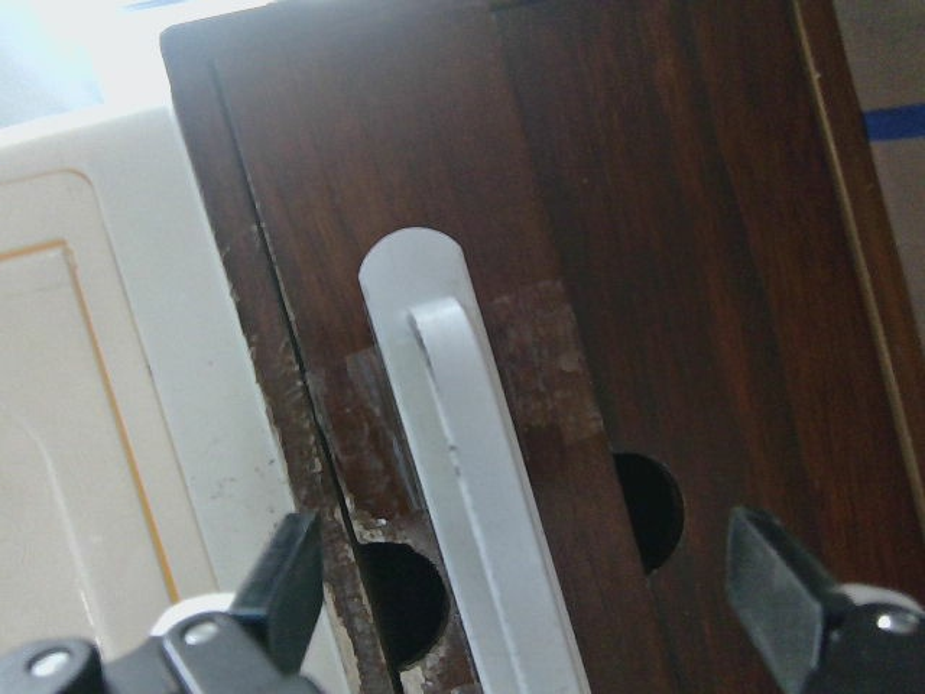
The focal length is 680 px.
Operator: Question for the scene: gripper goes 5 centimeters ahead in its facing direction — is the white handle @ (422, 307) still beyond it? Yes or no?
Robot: No
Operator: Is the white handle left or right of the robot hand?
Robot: Left
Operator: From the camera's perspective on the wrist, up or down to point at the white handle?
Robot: Up
